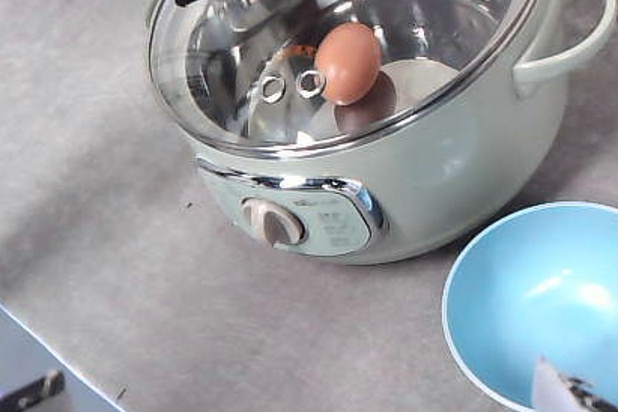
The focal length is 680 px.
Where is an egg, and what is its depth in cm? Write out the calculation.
Position in the image: (349, 51)
Endpoints: (348, 23), (348, 104)
Apparent size = 104 - 23 = 81 px
Physical size: about 5.2 cm
Distance from the camera = focal length * physical size / apparent size = 680 * 5.2 / 81 = 43.7 cm
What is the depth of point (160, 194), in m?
0.56
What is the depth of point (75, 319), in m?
0.53
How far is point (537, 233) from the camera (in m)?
0.38
